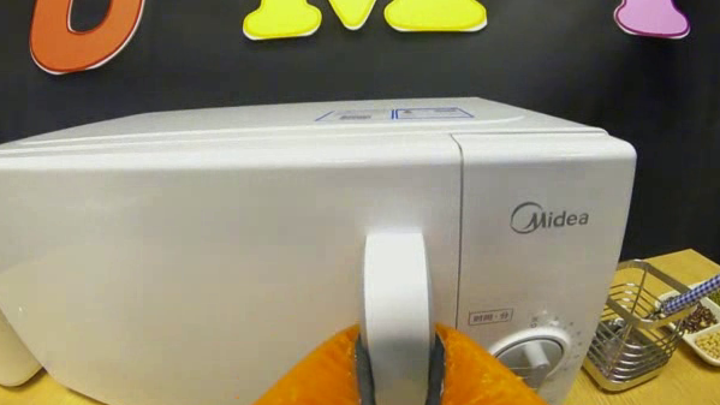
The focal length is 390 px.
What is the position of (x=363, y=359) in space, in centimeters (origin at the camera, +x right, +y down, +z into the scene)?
(0.0, 5.7, 11.3)

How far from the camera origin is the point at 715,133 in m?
0.450

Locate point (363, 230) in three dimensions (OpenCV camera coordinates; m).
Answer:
(0.001, 0.010, 0.127)

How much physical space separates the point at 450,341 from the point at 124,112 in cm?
57.0

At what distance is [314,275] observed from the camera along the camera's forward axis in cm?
13.4

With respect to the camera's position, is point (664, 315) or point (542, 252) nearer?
point (542, 252)

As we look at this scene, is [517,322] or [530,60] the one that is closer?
[517,322]

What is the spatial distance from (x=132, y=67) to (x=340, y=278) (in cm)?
53.7

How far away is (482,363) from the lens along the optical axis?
0.107 metres

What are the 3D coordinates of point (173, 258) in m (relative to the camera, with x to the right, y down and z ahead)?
(-0.073, 0.026, 0.137)

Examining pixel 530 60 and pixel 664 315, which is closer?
pixel 664 315

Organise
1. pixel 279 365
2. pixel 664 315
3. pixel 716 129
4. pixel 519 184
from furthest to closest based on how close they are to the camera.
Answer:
pixel 716 129 → pixel 664 315 → pixel 279 365 → pixel 519 184

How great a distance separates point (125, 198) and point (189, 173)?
3.4 cm

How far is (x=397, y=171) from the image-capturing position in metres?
0.121

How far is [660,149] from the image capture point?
18.68 inches

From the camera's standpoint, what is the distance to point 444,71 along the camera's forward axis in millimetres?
486

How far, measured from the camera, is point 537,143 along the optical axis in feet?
0.396

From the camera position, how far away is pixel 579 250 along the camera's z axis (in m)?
0.126

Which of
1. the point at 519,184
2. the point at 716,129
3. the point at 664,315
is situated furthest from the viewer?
the point at 716,129

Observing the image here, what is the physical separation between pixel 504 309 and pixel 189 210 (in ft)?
0.404

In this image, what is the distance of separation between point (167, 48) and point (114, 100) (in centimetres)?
12.3

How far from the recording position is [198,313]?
14.6cm
